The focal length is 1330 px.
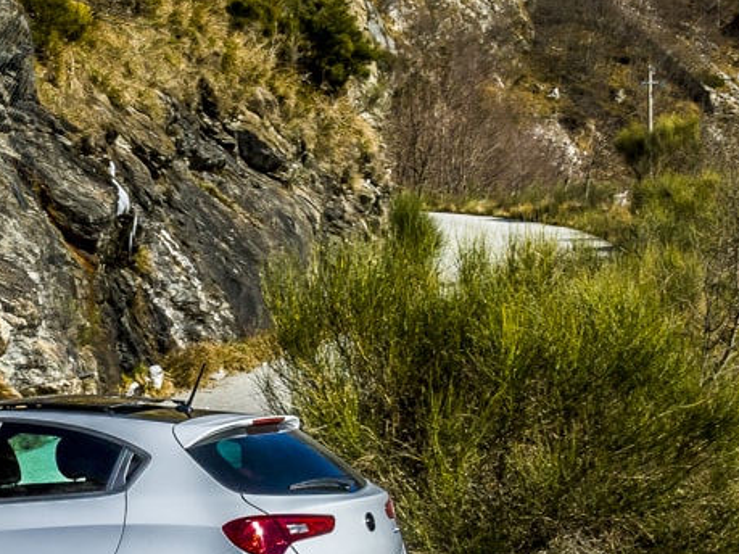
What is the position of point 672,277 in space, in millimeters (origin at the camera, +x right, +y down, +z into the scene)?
(4628, 22, 21219)

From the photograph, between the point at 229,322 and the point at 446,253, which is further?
the point at 229,322

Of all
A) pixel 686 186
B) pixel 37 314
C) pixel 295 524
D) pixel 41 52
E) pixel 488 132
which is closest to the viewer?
pixel 295 524

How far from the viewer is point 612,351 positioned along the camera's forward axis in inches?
393

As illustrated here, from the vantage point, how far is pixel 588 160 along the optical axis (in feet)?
236

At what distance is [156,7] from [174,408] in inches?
743

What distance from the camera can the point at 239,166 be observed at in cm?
2412

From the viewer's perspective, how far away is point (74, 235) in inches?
724

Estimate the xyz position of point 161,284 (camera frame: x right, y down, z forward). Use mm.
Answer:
(-3136, 106, 19984)

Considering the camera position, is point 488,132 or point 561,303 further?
point 488,132

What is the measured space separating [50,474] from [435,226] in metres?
9.60

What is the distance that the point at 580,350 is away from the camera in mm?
9883

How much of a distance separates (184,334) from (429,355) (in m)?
10.1

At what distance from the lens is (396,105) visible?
2102 inches

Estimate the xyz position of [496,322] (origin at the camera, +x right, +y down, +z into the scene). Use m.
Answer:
(0.92, 0.34, 9.86)

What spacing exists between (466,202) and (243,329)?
92.4ft

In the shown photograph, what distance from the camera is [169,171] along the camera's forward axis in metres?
21.7

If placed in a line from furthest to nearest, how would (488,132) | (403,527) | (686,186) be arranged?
(488,132) → (686,186) → (403,527)

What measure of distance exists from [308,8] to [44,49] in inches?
391

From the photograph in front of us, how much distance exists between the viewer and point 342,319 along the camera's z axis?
10606 mm

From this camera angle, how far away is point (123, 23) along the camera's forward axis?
23001 mm

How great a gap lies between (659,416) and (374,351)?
217 centimetres

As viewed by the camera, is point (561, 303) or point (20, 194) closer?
point (561, 303)
